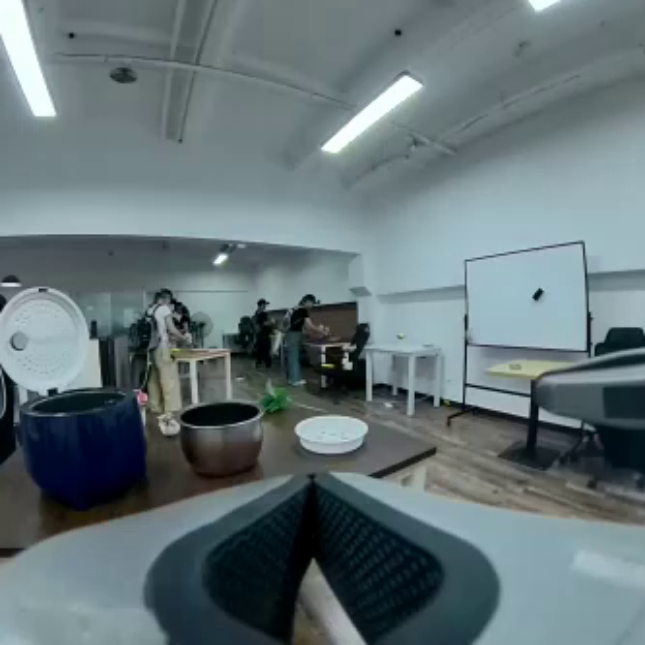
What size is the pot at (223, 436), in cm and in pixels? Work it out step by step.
Actual span ≈ 19.3 cm
Opposite edges: (181, 438), (262, 438)
Span in the image = 262 − 181 = 81 px
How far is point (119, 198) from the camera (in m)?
2.805
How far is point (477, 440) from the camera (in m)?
2.296
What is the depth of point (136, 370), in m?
2.932
